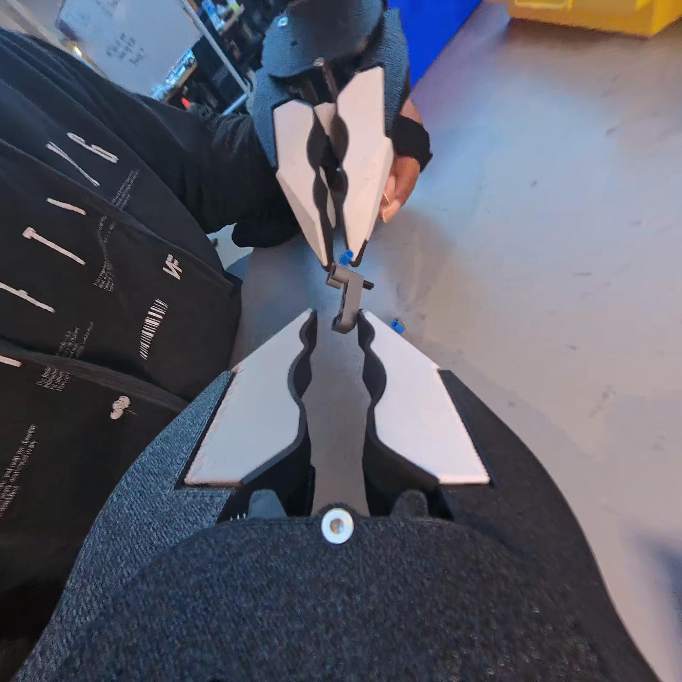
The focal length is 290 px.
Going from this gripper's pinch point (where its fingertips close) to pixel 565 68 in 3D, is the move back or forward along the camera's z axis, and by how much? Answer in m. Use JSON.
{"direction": "forward", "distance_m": 0.083}

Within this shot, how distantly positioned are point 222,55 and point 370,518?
309.4cm

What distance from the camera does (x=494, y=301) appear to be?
6.98 inches

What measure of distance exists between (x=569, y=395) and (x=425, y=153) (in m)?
0.17

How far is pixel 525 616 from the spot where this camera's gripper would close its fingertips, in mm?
126

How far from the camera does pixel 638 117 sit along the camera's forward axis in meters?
0.18

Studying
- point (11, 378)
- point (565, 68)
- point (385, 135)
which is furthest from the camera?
point (565, 68)

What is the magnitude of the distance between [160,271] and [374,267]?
0.19m

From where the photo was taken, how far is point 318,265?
299 mm

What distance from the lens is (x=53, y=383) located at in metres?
0.18

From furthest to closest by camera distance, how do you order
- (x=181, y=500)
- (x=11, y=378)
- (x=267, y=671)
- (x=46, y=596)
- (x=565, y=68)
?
(x=565, y=68)
(x=46, y=596)
(x=11, y=378)
(x=181, y=500)
(x=267, y=671)

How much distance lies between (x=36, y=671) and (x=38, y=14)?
486.6 cm

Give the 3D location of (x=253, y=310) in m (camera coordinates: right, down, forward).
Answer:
(-0.100, -0.035, 0.325)

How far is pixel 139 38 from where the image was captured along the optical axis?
200.5 cm

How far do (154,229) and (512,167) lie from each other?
0.32 meters

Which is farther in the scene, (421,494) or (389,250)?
(389,250)

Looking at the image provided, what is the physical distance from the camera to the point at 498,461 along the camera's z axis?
0.220ft

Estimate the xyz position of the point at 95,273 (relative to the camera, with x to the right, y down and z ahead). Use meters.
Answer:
(-0.190, -0.052, 0.221)

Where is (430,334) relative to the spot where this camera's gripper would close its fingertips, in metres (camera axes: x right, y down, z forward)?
(0.060, 0.010, 0.038)

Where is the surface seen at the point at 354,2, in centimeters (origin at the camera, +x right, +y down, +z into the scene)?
(0.7, -18.2, 15.4)

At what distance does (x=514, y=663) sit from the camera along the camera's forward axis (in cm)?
3.8

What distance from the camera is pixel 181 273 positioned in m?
0.27

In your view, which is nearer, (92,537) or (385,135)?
(92,537)

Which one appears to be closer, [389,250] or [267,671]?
[267,671]

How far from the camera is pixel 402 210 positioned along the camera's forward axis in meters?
0.27

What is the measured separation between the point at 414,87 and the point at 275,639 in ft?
1.64

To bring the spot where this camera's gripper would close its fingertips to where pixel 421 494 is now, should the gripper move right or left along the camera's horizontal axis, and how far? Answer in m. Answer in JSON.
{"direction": "right", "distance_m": 0.017}
